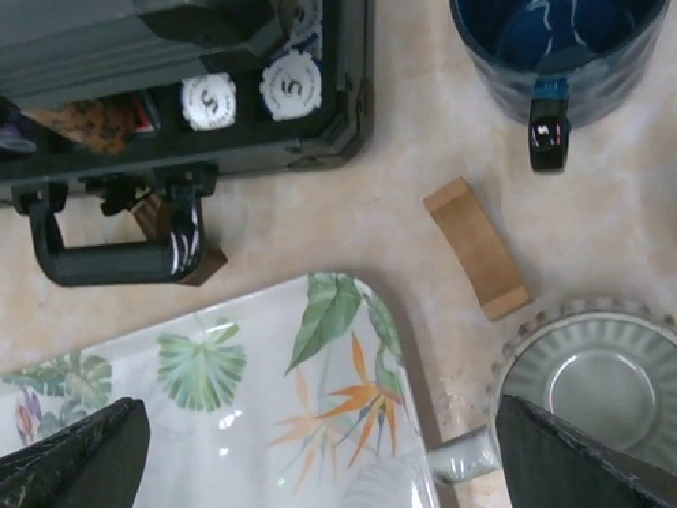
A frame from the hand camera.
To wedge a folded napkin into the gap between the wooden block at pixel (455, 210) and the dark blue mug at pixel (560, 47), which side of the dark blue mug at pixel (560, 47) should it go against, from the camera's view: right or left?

Left

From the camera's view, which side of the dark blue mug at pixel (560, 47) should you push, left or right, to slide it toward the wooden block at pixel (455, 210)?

Right

